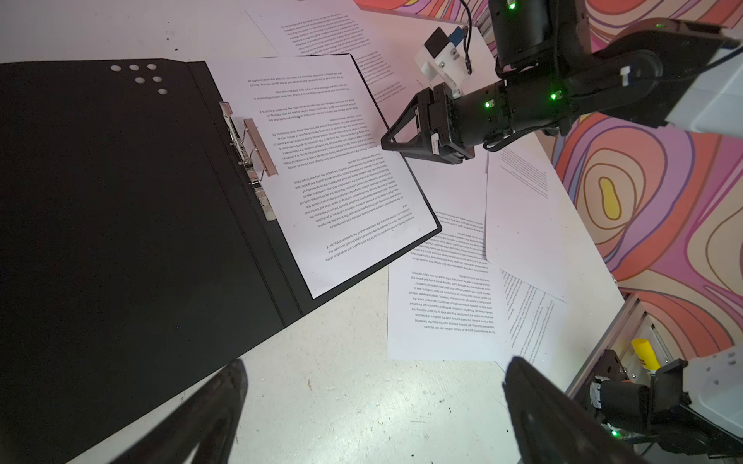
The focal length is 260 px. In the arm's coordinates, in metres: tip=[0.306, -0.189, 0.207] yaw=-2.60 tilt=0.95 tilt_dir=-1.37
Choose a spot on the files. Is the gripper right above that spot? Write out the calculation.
Files: at (341, 172)
Going straight down, the gripper lands at: (286, 357)
Gap right in the picture ≈ 0.045 m
Gap up in the picture ≈ 0.211 m
Picture right, in the arm's axes = (cos(yaw), sin(yaw)) = (cos(-2.60), sin(-2.60)) = (-0.857, -0.516)
Picture up, in the arm's axes = (-sin(yaw), cos(yaw)) = (0.516, -0.857)
Move = gap right × picture right + gap up × picture up = 0.045 × (-0.857, -0.516) + 0.211 × (0.516, -0.857) = (0.070, -0.204) m
Goal = tip + move = (0.306, -0.189) + (0.070, -0.204) = (0.376, -0.393) m
Length of the move = √(0.070² + (-0.204)²) = 0.216 m
Lined up (within 0.02 m)? 0.216 ≥ 0.02, so no
